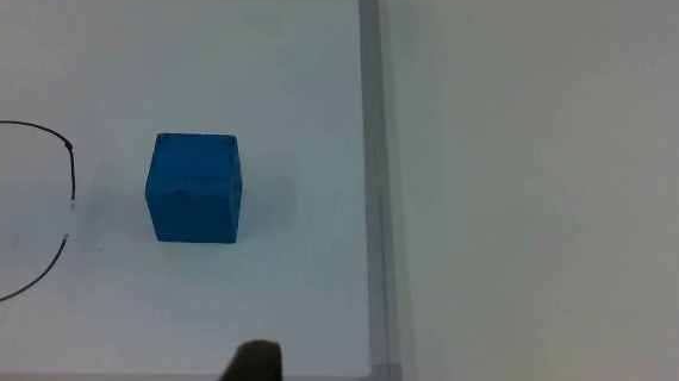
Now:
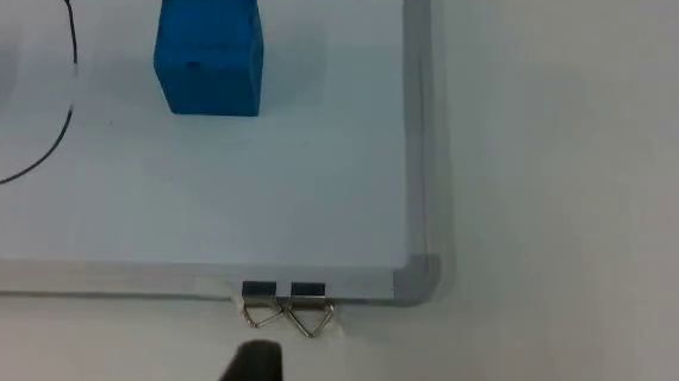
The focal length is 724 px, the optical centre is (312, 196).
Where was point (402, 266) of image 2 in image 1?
[365, 374]
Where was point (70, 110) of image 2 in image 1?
[65, 239]
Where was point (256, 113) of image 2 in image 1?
[234, 241]
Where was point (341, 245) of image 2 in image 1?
[310, 357]
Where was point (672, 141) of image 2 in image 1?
[602, 267]
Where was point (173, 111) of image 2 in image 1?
[159, 238]
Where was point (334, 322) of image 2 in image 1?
out of view
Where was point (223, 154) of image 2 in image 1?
[202, 276]
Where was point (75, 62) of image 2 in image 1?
[73, 199]
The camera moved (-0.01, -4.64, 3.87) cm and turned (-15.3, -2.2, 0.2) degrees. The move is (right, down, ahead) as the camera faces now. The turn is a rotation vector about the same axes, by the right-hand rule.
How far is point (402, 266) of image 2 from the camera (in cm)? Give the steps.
Match in image 1: (365, 374)
Lens distortion: small
Corrected for the turn = (365, 374) rotated by (15.3, 2.2, -0.2) degrees = (392, 177)
Parallax in y = 177 − 266 = -89 px
Pixels from centre = 177 − 196 = -19 px
Depth = (focal length × move down − pixels from centre × move ahead) / parallax = (724 × (-4.64) − (-19) × 3.87) / (-89) = (-3359.36 − (-73.53)) / (-89) = -3285.83 / (-89) = 36.9 cm
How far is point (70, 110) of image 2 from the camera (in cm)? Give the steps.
Match in image 1: (65, 239)
Lens distortion: small
Corrected for the turn = (65, 239) rotated by (15.3, 2.2, -0.2) degrees = (91, 45)
Parallax in y = 45 − 110 = -65 px
Pixels from centre = 45 − 196 = -151 px
Depth = (focal length × move down − pixels from centre × move ahead) / parallax = (724 × (-4.64) − (-151) × 3.87) / (-65) = (-3359.36 − (-584.37)) / (-65) = -2774.99 / (-65) = 42.7 cm
